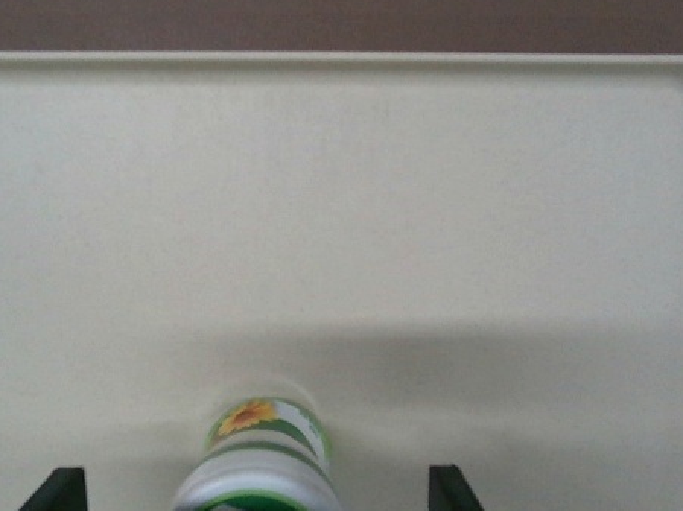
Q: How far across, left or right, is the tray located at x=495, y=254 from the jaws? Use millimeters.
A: Right by 91 millimeters.
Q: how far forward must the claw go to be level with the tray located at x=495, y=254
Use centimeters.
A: 9.5 centimeters.
